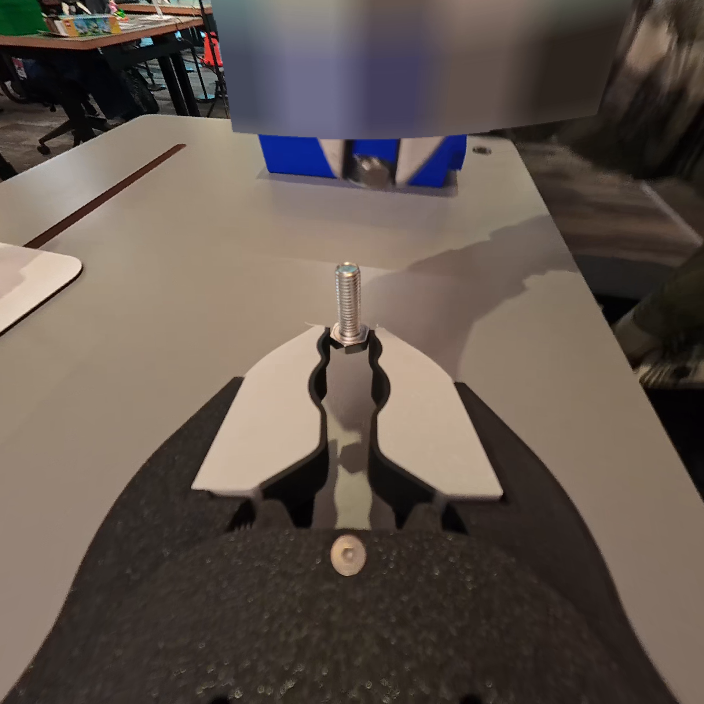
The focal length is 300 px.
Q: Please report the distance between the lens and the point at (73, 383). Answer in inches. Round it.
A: 9 inches
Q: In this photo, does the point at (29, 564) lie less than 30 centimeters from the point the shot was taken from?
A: yes
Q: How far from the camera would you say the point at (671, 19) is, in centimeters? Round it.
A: 19 centimeters
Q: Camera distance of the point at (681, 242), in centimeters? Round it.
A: 174 centimeters
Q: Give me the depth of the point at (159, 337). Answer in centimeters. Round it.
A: 25 centimeters
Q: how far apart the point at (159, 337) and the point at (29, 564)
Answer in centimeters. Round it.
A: 15 centimeters
